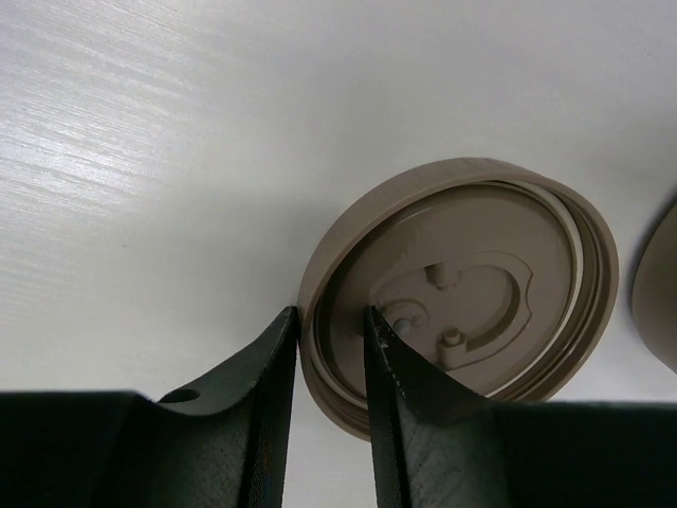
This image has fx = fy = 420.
- So how far away from us is the surface at [95, 158] in this picture?
A) 112 mm B) 185 mm
- A
- So how far away from us is the surface at [537, 316] in this picture?
A) 240 mm B) 159 mm
- B
- So how far away from us is the surface at [588, 32] in this picture?
A) 121 mm B) 737 mm C) 403 mm D) 221 mm
- A
- So how far away from us is the surface at [425, 140] in this picture?
A) 127 mm B) 61 mm C) 263 mm
- A
